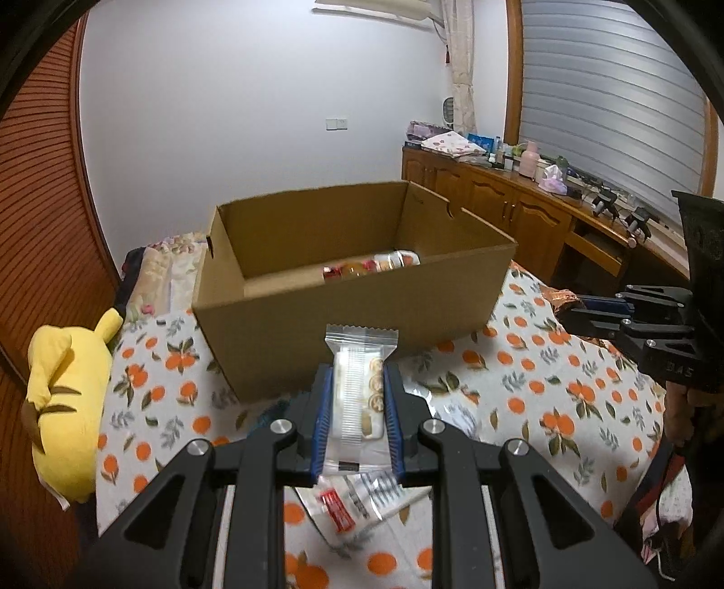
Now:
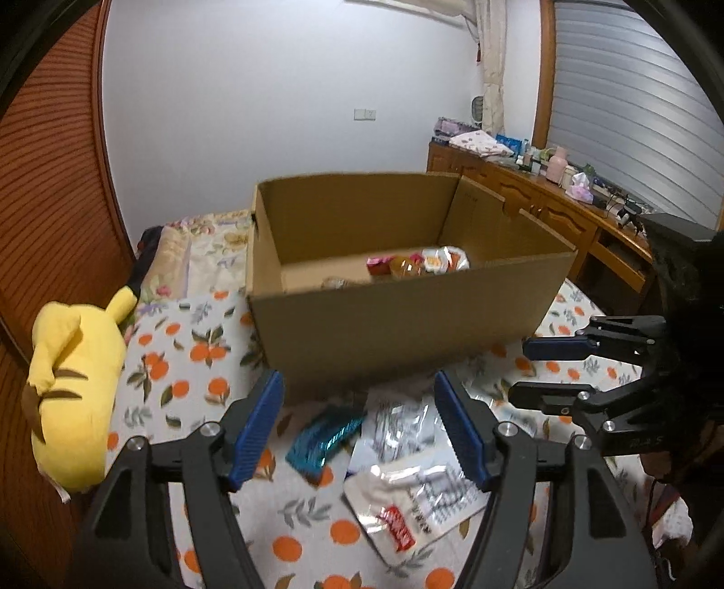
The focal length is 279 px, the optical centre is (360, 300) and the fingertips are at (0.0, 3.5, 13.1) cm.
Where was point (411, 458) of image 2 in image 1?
[348, 447]
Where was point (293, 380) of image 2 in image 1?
[245, 381]
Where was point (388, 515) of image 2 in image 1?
[327, 498]
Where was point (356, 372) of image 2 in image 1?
[304, 371]
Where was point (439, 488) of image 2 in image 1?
[374, 475]
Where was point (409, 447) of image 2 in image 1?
[346, 437]
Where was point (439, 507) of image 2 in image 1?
[376, 492]
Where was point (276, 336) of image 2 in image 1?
[222, 342]
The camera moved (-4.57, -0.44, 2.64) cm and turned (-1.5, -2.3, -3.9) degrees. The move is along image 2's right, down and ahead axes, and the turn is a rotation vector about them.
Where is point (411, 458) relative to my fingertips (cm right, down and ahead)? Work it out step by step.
Match in image 1: (348, 447)
Lens distortion: too large to triangulate
Depth: about 17.4 cm
Right of the camera: about 3.7 cm
Down from the camera: about 11.2 cm
From the fingertips = (right, down, depth) - fingertips = (3.7, 11.2, 17.4) - (0.0, 3.5, 13.1) = (3.7, 7.7, 4.3) cm
Would closing now pinch that exact spot? no
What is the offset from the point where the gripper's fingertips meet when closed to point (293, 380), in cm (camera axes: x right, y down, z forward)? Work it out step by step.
Match in image 1: (245, 381)
Lens distortion: too large to triangulate
Depth: about 19.8 cm
Right of the camera: about -5.0 cm
Down from the camera: about 6.0 cm
From the fingertips = (right, down, depth) - fingertips = (-5.0, 6.0, 19.8) - (0.0, 3.5, 13.1) = (-5.0, 2.5, 6.7) cm
Would closing now pinch that exact spot? no
